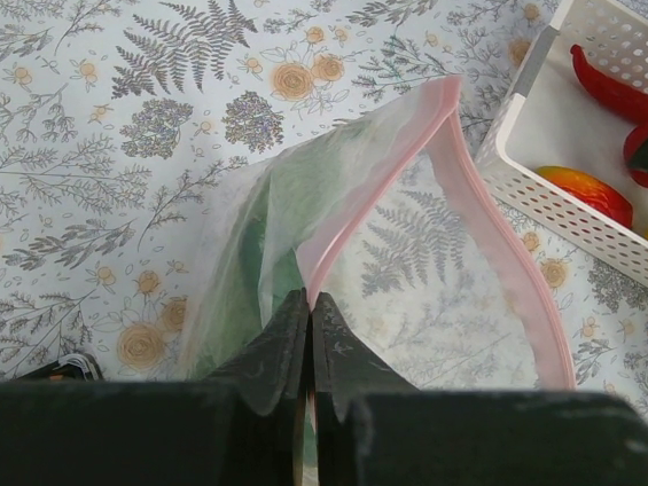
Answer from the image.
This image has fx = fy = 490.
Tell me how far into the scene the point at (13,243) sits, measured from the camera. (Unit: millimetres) 420 millimetres
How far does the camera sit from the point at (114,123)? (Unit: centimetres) 45.2 centimetres
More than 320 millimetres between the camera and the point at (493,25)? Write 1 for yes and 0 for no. 1
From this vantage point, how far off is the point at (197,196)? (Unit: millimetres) 454 millimetres
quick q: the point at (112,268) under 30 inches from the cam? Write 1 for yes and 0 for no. 1
